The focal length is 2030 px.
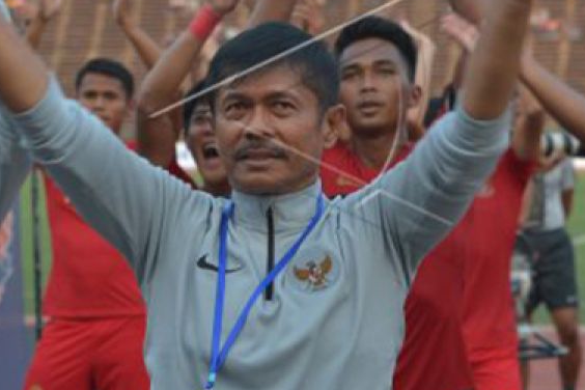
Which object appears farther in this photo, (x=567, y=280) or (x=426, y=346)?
(x=567, y=280)

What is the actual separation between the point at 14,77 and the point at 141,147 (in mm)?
2392

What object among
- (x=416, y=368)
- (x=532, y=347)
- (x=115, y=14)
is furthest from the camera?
(x=532, y=347)

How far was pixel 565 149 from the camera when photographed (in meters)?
9.07

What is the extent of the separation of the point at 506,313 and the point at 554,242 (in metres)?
4.70

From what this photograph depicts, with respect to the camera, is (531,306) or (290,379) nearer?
(290,379)

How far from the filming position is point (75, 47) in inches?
1996

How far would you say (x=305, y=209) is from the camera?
3922 mm

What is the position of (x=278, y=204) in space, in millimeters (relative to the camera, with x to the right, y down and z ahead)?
(-27, 19, 3902)

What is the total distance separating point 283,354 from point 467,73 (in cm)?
63

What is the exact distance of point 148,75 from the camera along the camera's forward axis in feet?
17.4

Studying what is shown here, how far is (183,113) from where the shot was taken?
267 inches

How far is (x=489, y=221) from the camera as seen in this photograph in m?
7.78

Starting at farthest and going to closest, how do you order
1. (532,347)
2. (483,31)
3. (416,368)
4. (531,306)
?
(531,306), (532,347), (416,368), (483,31)

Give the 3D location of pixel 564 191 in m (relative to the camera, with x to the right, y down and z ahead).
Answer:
(1.81, -0.02, 13.48)

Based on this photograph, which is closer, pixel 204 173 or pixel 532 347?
pixel 204 173

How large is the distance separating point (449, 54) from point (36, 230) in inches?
1399

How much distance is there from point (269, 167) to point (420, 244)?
34 cm

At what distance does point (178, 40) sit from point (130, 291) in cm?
337

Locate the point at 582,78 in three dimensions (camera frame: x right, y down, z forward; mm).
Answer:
(6877, -2766, 48061)

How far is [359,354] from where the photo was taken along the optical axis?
12.5ft

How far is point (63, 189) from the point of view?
374 cm

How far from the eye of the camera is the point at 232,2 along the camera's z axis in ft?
17.9
